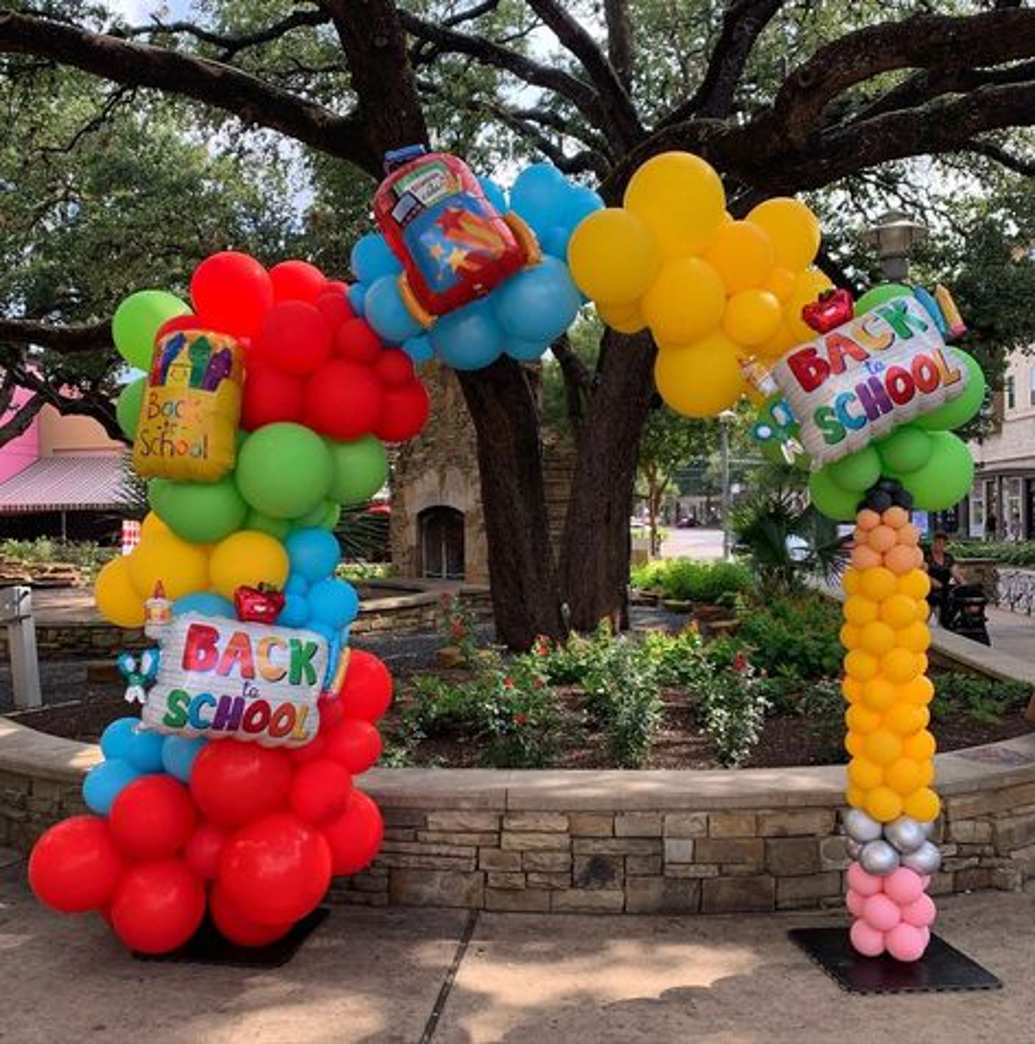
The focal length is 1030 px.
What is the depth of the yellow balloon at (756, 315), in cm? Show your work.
Edges: (752, 289), (752, 347)
Real span ~ 23.8 cm
Span in the image = 347 - 289 = 58 px
Distance = focal length * real span / span in the image = 1030 * 23.8 / 58 = 422.7 cm
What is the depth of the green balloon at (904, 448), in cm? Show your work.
Edges: (876, 450), (932, 450)
Real span ~ 23.6 cm
Span in the image = 932 - 876 = 56 px
Distance = focal length * real span / span in the image = 1030 * 23.6 / 56 = 434.1 cm
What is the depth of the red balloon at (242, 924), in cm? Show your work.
Edges: (209, 890), (290, 932)
Real span ~ 38.3 cm
Span in the image = sqrt((290 - 209)**2 + (932 - 890)**2) = 91 px
Distance = focal length * real span / span in the image = 1030 * 38.3 / 91 = 433.5 cm
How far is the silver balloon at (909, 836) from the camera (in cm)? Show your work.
Edges: (884, 834), (929, 834)
Real span ~ 18.0 cm
Span in the image = 929 - 884 = 45 px
Distance = focal length * real span / span in the image = 1030 * 18.0 / 45 = 412.0 cm
